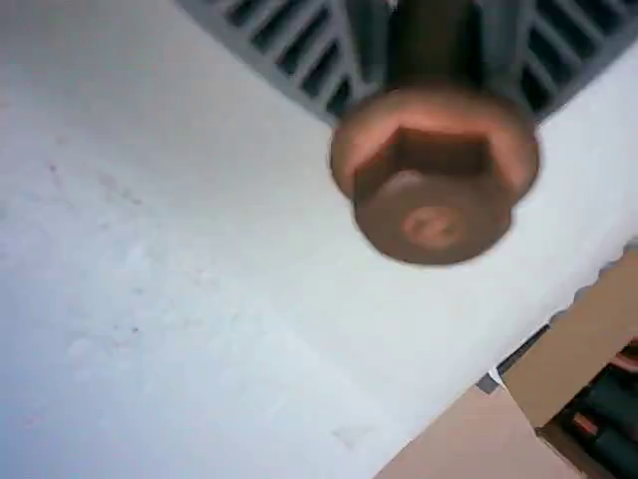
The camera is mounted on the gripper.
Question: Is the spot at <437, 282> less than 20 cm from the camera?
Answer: No

